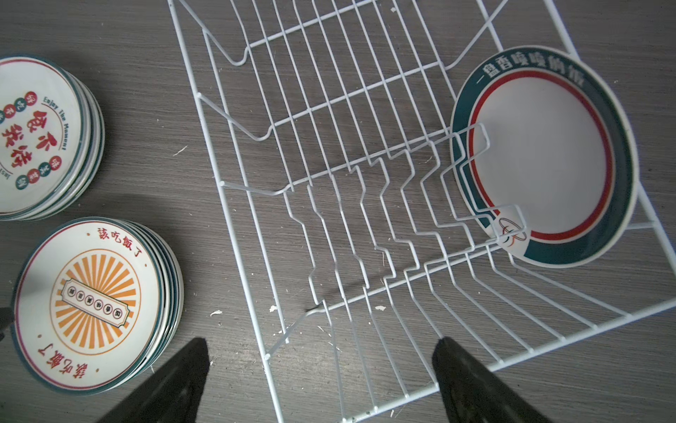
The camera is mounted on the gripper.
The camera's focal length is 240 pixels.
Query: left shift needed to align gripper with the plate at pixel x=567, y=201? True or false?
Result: False.
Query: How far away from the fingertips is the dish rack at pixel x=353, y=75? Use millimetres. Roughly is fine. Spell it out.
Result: Three hundred twenty-four millimetres.
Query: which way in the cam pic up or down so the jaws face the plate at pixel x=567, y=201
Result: Up.
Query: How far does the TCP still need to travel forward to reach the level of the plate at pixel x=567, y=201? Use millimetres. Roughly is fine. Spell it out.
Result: One hundred eleven millimetres.
